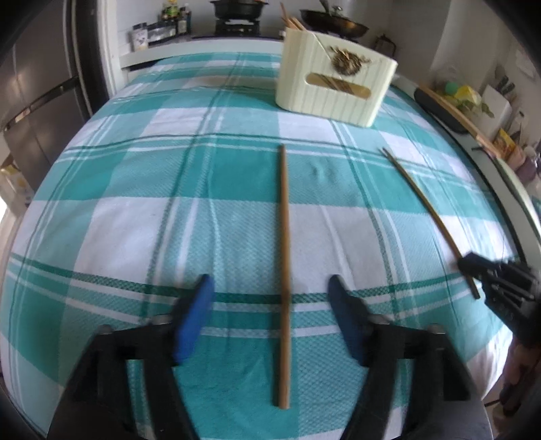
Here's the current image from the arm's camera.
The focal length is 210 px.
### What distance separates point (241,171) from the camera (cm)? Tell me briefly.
Estimated at 18.7 cm.

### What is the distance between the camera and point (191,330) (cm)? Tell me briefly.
Point (191,330) sits about 7.5 cm away.

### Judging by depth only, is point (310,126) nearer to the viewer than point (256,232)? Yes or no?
No

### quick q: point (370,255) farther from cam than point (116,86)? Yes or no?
No

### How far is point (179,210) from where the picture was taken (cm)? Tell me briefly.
Approximately 15.5 cm.

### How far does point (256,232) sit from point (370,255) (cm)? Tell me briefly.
Roughly 9.2 cm.

